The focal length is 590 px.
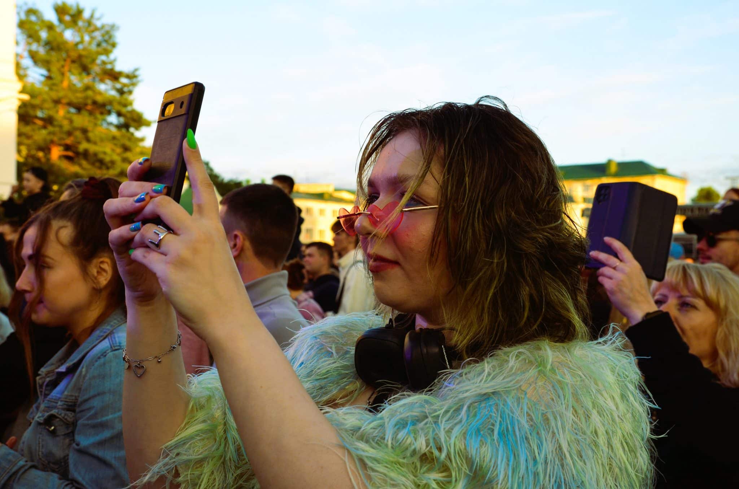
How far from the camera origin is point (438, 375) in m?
1.42

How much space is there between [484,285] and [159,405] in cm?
87

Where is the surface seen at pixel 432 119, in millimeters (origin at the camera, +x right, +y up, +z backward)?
(163, 326, -1523)

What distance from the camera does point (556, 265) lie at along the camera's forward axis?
4.89 feet

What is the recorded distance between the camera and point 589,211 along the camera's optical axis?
3426mm

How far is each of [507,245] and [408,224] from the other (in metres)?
0.25

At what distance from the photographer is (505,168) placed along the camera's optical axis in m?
1.46

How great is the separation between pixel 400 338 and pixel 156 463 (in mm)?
685

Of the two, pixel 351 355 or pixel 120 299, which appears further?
pixel 120 299

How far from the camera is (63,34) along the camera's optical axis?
30672mm

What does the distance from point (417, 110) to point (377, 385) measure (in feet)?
2.51

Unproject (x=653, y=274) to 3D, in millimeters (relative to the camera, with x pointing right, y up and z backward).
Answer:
(1224, -130, -2527)

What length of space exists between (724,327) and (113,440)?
2.84m

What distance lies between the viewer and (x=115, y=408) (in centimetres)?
195

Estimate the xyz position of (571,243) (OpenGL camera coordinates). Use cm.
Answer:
(52, 0, -151)

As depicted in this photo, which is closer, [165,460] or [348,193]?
[165,460]

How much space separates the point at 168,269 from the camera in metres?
1.09

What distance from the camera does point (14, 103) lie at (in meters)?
20.3

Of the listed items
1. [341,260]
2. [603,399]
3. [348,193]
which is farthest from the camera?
[348,193]

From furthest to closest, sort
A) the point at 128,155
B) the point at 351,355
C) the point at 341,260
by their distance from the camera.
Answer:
1. the point at 128,155
2. the point at 341,260
3. the point at 351,355

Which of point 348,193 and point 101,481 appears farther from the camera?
point 348,193

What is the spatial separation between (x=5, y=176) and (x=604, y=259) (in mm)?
22128

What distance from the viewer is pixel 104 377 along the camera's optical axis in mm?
2027
